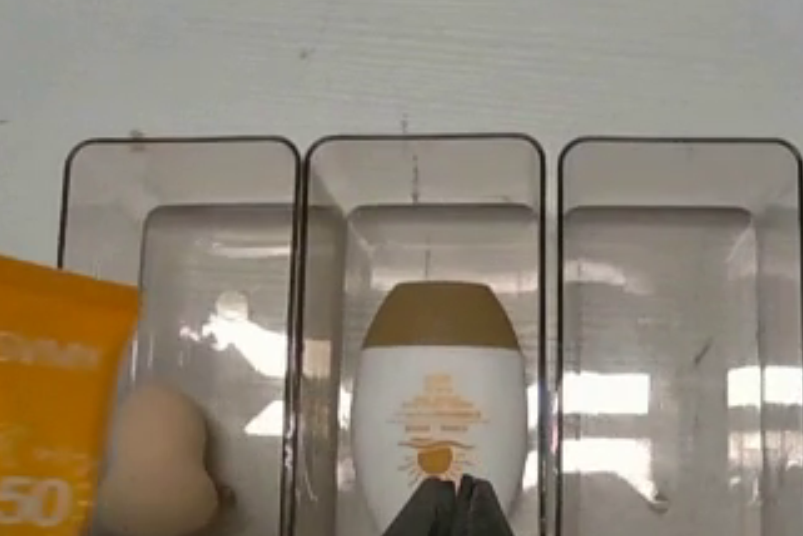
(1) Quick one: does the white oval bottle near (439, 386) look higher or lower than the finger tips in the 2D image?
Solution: higher
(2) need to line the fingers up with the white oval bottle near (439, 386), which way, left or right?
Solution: left
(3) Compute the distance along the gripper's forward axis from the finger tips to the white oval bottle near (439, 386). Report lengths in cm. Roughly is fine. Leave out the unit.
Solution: 13
